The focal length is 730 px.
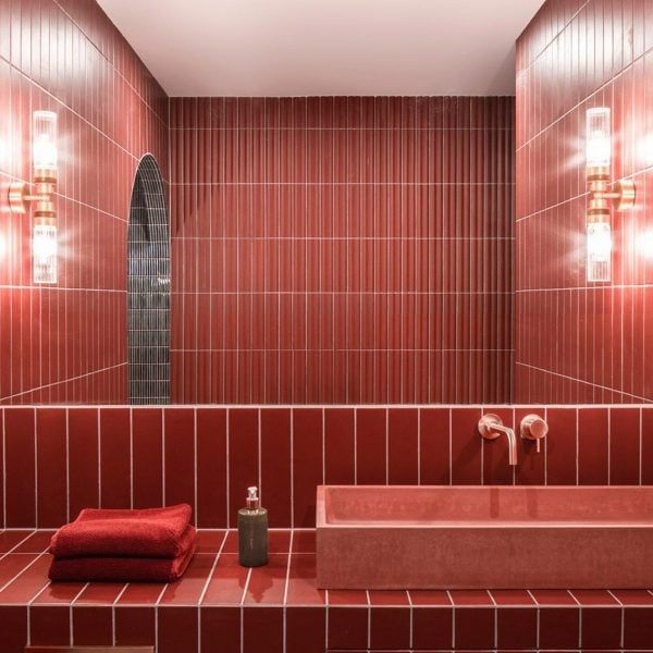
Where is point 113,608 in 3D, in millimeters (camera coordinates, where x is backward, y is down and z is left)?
(-1444, 561, 423)

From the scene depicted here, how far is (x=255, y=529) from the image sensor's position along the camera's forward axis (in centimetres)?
166

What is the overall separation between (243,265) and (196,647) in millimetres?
949

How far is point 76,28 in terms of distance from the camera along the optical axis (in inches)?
77.2

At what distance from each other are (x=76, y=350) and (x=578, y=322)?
4.51 feet

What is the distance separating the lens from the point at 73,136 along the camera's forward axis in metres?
1.97

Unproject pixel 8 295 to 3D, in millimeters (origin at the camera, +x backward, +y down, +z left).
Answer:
(-1858, -79, 814)

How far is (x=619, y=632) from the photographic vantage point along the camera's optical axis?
145 cm

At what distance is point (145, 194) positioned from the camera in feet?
6.41

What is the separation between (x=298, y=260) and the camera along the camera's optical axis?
196 centimetres

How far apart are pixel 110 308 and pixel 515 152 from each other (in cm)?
117

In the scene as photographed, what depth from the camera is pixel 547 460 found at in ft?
6.40

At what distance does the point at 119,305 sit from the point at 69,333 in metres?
0.16

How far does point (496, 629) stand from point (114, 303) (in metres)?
1.25

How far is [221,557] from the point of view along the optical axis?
173 centimetres

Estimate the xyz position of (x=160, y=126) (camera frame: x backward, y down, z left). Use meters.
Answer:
(-1.95, -0.54, 0.45)

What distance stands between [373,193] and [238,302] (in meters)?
0.47

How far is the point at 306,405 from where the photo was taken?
6.44 ft
